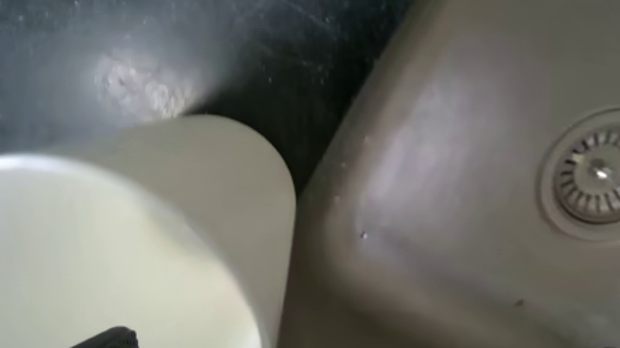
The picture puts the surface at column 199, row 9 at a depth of 15.5 centimeters.
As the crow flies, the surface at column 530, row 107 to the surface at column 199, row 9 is 25.9 centimeters.
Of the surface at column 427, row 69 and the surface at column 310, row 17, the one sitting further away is the surface at column 427, row 69.
